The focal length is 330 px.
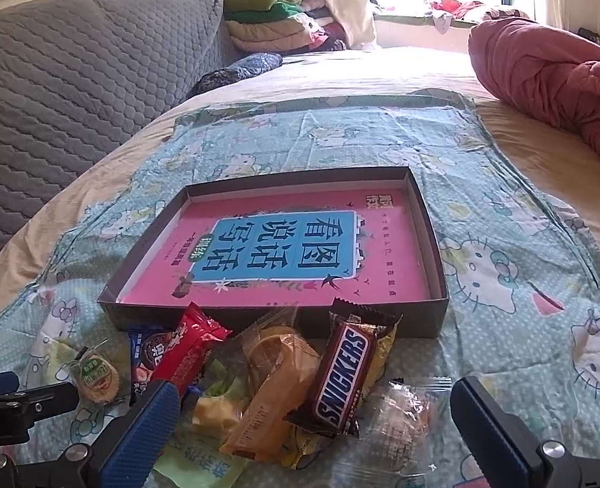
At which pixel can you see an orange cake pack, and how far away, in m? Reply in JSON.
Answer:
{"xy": [268, 393], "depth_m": 0.170}

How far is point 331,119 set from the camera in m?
0.641

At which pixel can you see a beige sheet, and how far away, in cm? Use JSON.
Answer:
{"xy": [561, 168], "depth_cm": 42.1}

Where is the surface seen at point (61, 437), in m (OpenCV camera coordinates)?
(-0.199, 0.147, 0.180)

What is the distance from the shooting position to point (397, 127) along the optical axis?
0.575 metres

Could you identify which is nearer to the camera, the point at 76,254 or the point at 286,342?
the point at 286,342

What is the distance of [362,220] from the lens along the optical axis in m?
0.354

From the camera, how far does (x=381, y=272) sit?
0.928 feet

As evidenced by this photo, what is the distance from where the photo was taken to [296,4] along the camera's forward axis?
5.556 feet

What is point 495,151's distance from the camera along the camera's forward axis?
47.9cm

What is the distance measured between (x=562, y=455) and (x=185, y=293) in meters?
0.308

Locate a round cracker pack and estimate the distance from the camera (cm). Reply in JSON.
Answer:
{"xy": [99, 377], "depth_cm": 20.8}

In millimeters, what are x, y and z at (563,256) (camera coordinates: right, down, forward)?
(279, 3, 269)

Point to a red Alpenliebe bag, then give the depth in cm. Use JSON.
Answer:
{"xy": [195, 345], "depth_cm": 19.6}

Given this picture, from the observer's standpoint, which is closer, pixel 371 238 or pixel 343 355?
pixel 343 355

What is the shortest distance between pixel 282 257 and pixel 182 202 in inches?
7.69

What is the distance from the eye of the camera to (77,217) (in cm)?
49.5

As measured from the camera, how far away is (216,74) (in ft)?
3.951

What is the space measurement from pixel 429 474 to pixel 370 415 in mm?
53

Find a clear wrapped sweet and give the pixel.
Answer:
(403, 417)

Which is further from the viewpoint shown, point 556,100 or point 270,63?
point 270,63

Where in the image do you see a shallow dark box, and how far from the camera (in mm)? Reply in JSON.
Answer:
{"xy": [433, 253], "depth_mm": 265}

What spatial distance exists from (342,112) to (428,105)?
0.671ft
